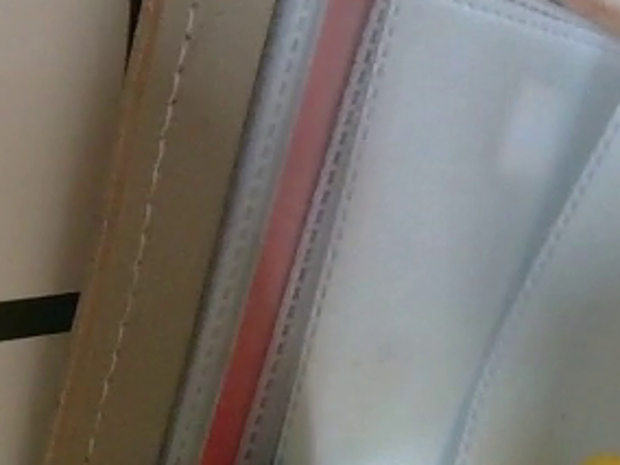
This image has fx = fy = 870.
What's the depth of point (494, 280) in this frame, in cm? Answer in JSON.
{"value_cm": 11.2}

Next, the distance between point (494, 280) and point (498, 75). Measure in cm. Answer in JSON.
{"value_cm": 2.7}

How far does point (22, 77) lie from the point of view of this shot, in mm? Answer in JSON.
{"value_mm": 75}

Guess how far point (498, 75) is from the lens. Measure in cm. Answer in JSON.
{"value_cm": 10.0}

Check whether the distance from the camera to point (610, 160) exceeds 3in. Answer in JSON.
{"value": true}

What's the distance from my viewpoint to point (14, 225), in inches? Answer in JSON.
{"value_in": 3.1}

